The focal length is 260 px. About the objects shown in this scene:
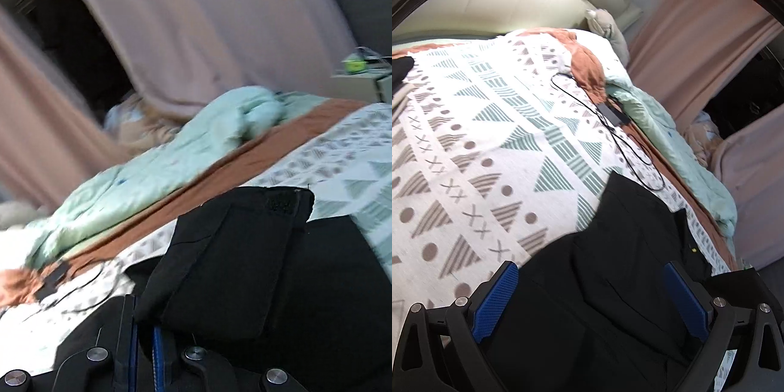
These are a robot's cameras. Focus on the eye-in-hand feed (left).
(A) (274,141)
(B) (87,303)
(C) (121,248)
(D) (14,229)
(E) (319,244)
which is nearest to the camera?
(E) (319,244)

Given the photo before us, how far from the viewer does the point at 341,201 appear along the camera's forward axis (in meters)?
0.443

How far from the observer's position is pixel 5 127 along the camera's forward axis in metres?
1.221

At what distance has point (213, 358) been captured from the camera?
0.072 meters

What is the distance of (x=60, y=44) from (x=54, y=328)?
1.696m

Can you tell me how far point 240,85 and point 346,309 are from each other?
1.278 meters

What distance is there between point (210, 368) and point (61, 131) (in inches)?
59.00

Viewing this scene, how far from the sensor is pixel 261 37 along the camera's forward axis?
126.4 centimetres

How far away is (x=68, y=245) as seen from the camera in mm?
907

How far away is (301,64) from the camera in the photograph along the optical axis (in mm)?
1335

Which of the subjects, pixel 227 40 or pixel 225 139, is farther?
pixel 227 40

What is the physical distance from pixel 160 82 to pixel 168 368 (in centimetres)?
136.9

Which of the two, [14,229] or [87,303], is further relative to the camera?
[14,229]

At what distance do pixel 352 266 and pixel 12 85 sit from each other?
5.363ft

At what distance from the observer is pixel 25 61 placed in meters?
1.073

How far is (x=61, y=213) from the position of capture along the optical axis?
1095 mm

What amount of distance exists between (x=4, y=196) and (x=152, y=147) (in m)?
1.021

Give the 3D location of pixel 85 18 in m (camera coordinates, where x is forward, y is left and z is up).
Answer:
(1.390, 0.656, 1.247)

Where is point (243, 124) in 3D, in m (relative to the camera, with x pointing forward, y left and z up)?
(0.912, -0.174, 0.256)

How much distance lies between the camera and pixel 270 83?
1371 millimetres

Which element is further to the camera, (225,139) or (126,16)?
(126,16)

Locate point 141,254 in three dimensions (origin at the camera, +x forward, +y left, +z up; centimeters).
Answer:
(60.7, 12.9, -14.0)

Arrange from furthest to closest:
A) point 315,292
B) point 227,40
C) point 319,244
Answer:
1. point 227,40
2. point 319,244
3. point 315,292
